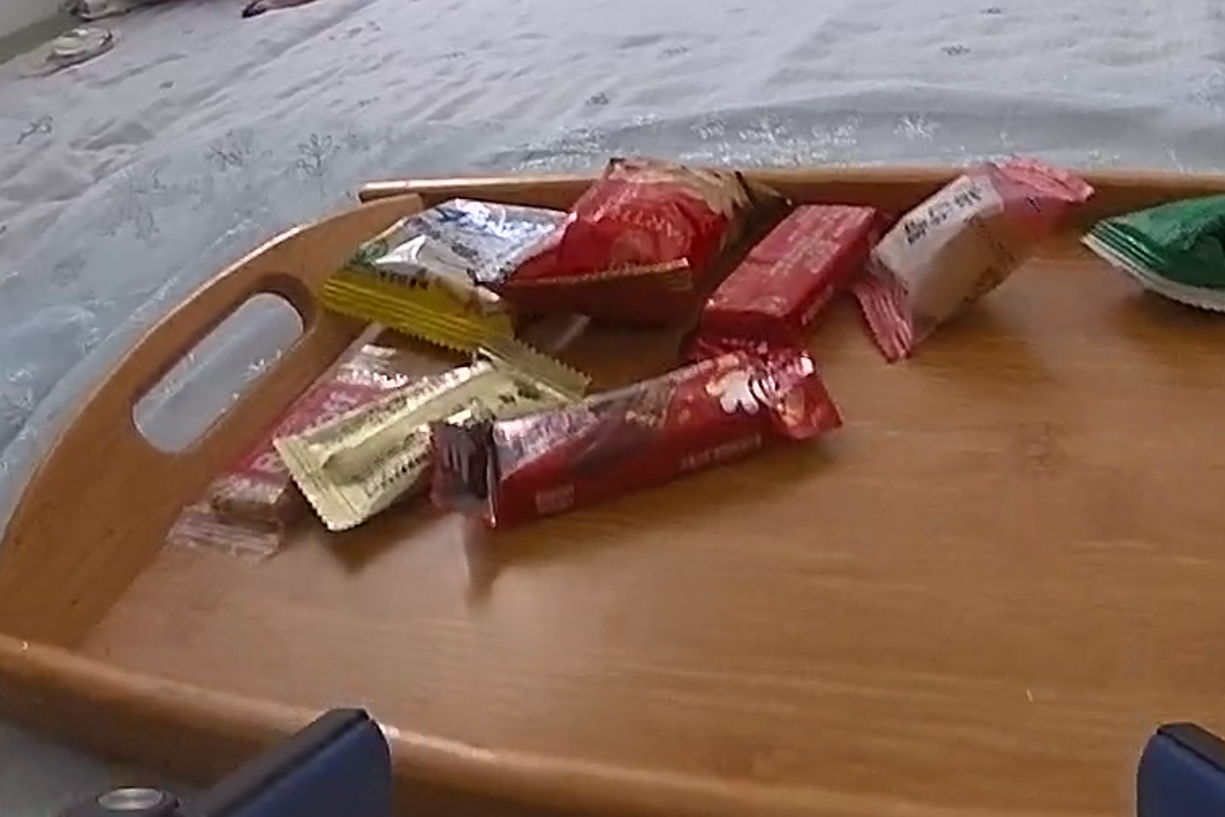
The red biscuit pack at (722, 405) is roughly 2.4 centimetres across.
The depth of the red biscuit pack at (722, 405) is 28.1 centimetres.
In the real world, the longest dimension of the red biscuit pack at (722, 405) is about 9.6 centimetres.
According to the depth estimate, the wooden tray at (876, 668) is 22.8 centimetres from the camera.
